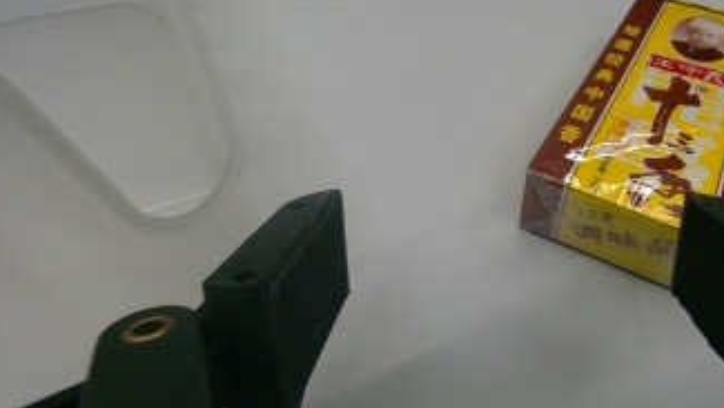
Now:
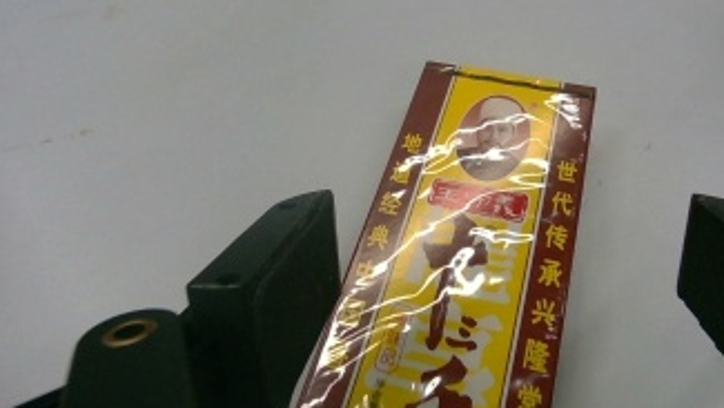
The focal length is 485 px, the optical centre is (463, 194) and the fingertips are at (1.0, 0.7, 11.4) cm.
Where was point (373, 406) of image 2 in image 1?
[601, 169]
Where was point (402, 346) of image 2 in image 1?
[627, 139]
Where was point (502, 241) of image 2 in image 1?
[714, 97]
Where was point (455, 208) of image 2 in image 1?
[671, 72]
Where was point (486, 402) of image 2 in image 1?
[704, 186]
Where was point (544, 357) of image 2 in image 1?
out of view
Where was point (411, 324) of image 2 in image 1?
[634, 128]
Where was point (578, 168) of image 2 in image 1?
out of view
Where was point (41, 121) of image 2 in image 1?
out of view
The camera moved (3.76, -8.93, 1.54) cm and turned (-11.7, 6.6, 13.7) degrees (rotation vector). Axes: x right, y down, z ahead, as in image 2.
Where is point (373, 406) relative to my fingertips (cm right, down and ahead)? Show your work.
Same point in image 1: (601, 169)
Lens distortion: small
Without the rotation = (601, 169) rotated by (11.7, -6.6, -13.7) degrees = (525, 44)
Shift in y = 44 − 406 = -362 px
Pixels from centre = 44 − 194 = -150 px
Depth = (focal length × move down − pixels from centre × move ahead) ÷ shift = (485 × (-8.93) − (-150) × 1.54) ÷ (-362) = (-4331.05 − (-231)) ÷ (-362) = -4100.05 ÷ (-362) = 11.3 cm
Right of the camera = (x − centre x) × depth ÷ focal length = (373 − 463) × 11.3 ÷ 485 = -2.1 cm
Down from the camera = (y − centre y) × depth ÷ focal length = (406 − 194) × 11.3 ÷ 485 = 4.9 cm
From the fingertips = (right, down, depth) − fingertips = (-2.1, 4.9, 11.3) − (1.0, 0.7, 11.4) = (-3.1, 4.2, -0.1) cm
Between the fingers? no
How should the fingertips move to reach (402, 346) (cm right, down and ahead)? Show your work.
Same point in image 1: (627, 139)
Lens distortion: small
Without the rotation = (627, 139) rotated by (11.7, -6.6, -13.7) degrees = (544, 7)
Shift in y = 7 − 346 = -339 px
Pixels from centre = 7 − 194 = -187 px
Depth = (focal length × move down − pixels from centre × move ahead) ÷ shift = (485 × (-8.93) − (-187) × 1.54) ÷ (-339) = (-4331.05 − (-287.98)) ÷ (-339) = -4043.07 ÷ (-339) = 11.9 cm
Right of the camera = (x − centre x) × depth ÷ focal length = (402 − 463) × 11.9 ÷ 485 = -1.5 cm
Down from the camera = (y − centre y) × depth ÷ focal length = (346 − 194) × 11.9 ÷ 485 = 3.7 cm
From the fingertips = (right, down, depth) − fingertips = (-1.5, 3.7, 11.9) − (1.0, 0.7, 11.4) = (-2.5, 3.0, 0.5) cm
Between the fingers? no
